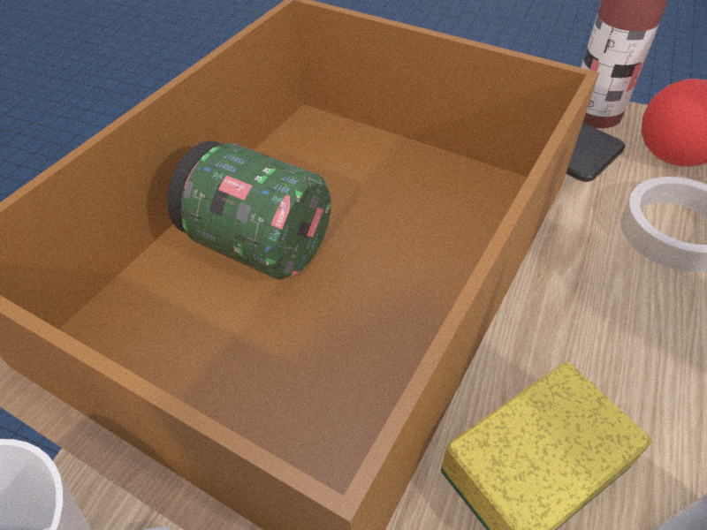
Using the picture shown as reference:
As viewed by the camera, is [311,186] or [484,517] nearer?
[484,517]

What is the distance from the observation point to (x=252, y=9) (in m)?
2.13

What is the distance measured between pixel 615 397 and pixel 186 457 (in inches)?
11.51

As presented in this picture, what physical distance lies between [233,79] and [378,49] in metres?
0.14

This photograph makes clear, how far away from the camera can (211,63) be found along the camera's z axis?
0.49 meters

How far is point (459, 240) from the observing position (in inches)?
20.06

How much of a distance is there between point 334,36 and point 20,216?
1.091ft

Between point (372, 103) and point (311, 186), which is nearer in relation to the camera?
point (311, 186)

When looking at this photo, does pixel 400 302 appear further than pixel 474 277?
Yes

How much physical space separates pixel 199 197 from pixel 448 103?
25.7cm

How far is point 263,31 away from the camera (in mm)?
541

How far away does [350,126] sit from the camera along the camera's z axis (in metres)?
0.62

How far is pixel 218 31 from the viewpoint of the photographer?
202.7cm

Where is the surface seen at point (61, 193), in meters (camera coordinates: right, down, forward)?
(-0.206, -0.051, 0.409)

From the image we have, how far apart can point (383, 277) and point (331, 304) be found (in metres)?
0.05

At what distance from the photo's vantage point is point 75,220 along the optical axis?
43.0 centimetres

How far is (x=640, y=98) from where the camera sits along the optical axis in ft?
5.61

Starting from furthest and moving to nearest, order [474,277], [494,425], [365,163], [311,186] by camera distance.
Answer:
[365,163] > [311,186] > [494,425] > [474,277]

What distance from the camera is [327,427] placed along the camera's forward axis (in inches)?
15.64

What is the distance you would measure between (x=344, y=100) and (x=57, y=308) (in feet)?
1.14

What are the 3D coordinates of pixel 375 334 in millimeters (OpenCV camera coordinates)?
(17, 53, 447)

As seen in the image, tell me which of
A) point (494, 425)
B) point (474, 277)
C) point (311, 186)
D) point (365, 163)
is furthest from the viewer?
point (365, 163)

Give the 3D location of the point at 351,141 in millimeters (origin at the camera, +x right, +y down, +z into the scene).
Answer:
(-2, -129, 605)
